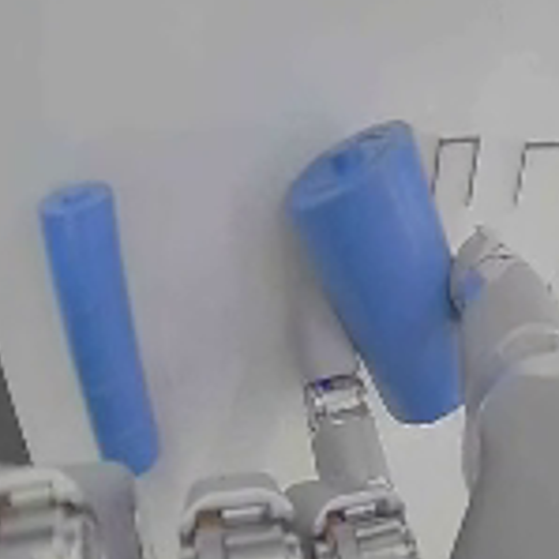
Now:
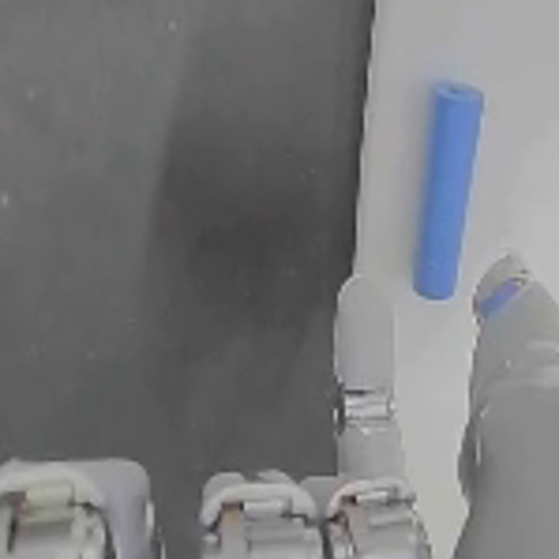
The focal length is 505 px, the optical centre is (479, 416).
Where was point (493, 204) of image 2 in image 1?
[208, 317]
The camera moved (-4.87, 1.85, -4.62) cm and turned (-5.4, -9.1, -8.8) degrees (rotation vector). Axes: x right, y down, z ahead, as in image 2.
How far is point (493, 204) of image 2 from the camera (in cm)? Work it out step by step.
In image 1: (208, 317)
Lens distortion: too large to triangulate
Depth by eye: about 16.6 cm
